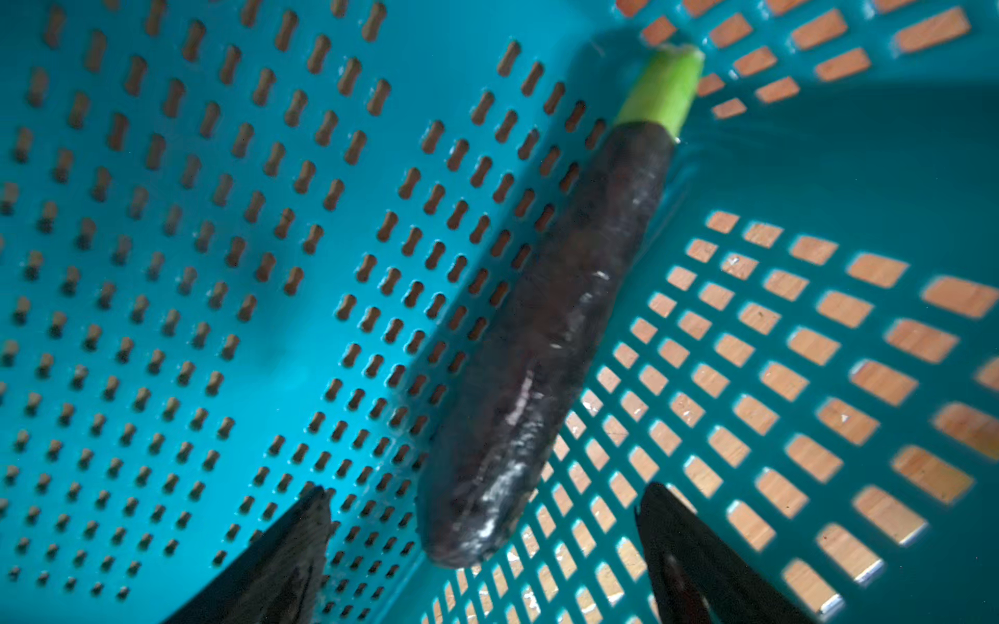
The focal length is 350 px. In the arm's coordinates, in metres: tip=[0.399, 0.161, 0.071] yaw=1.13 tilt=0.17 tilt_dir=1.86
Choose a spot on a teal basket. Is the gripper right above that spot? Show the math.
Teal basket: at (286, 178)
Where the gripper would land: (476, 448)
Error right in the image: about -0.054 m
Error up in the image: about 0.075 m
Image right, in the arm's axes = (cos(yaw), sin(yaw)) = (cos(1.13), sin(1.13)) = (0.427, 0.904)
Image up, in the arm's axes = (-sin(yaw), cos(yaw)) = (-0.904, 0.427)
Move = error right * image right + error up * image up = -0.054 * (0.427, 0.904) + 0.075 * (-0.904, 0.427) = (-0.091, -0.017) m
Target = tip + move = (0.399, 0.161) + (-0.091, -0.017) = (0.308, 0.144) m
Distance to move = sqrt((-0.091)^2 + (-0.017)^2) = 0.093 m
Lined up (within 0.02 m)? 0.093 >= 0.02, so no
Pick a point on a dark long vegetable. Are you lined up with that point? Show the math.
Dark long vegetable: at (522, 384)
Where the gripper would land: (476, 448)
Error right in the image: about 0.016 m
Error up in the image: about 0.018 m
Image right, in the arm's axes = (cos(yaw), sin(yaw)) = (cos(1.13), sin(1.13)) = (0.427, 0.904)
Image up, in the arm's axes = (-sin(yaw), cos(yaw)) = (-0.904, 0.427)
Move = error right * image right + error up * image up = 0.016 * (0.427, 0.904) + 0.018 * (-0.904, 0.427) = (-0.009, 0.022) m
Target = tip + move = (0.399, 0.161) + (-0.009, 0.022) = (0.390, 0.183) m
Distance to move = sqrt((-0.009)^2 + 0.022^2) = 0.024 m
Lined up (within 0.02 m)? 0.024 >= 0.02, so no
